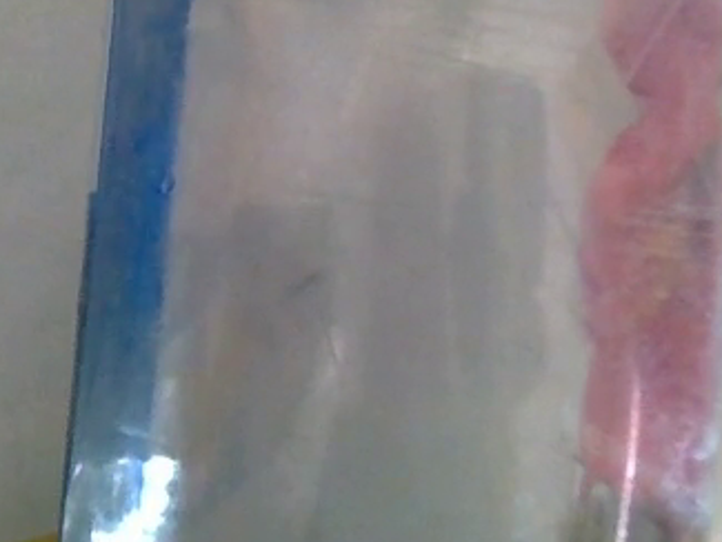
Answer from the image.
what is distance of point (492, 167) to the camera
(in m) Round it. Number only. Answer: 0.12
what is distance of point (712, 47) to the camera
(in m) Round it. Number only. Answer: 0.13
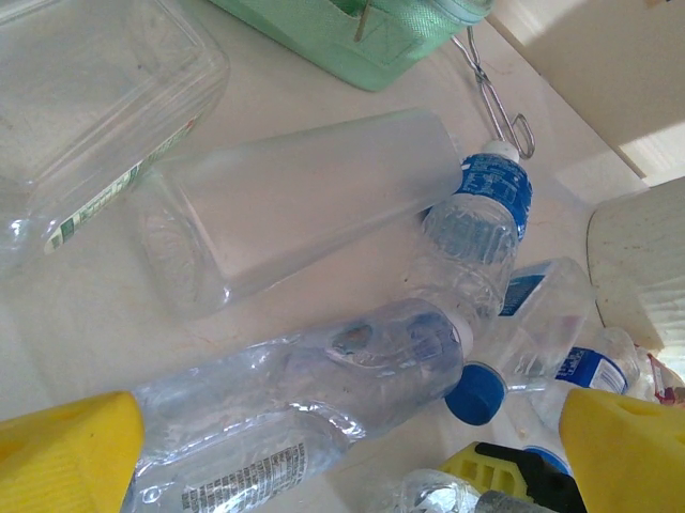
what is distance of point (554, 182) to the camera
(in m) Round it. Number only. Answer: 0.46
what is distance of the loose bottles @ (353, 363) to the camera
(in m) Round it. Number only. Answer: 0.18
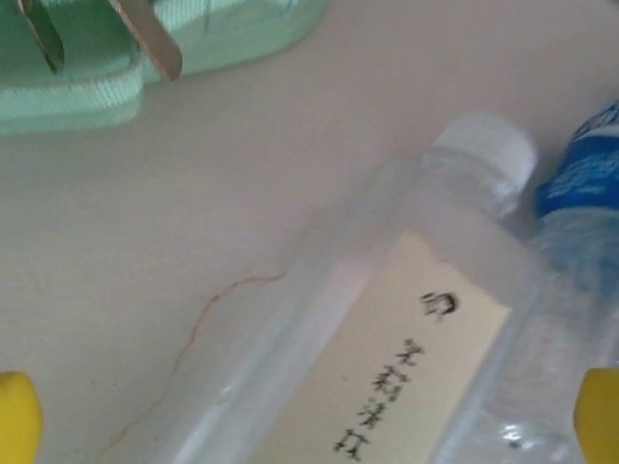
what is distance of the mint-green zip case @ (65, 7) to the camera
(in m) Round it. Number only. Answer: 0.11
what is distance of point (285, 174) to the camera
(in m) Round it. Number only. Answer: 0.19
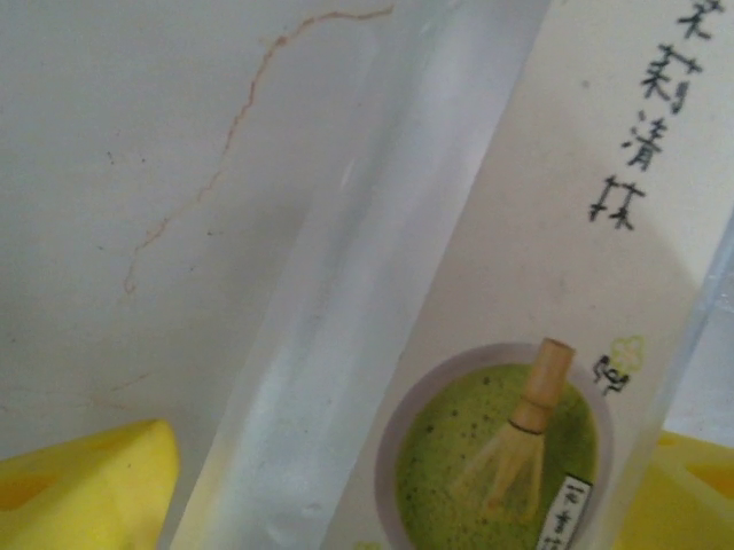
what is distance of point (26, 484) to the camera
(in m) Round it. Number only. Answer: 0.07
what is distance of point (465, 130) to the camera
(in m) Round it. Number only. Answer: 0.11
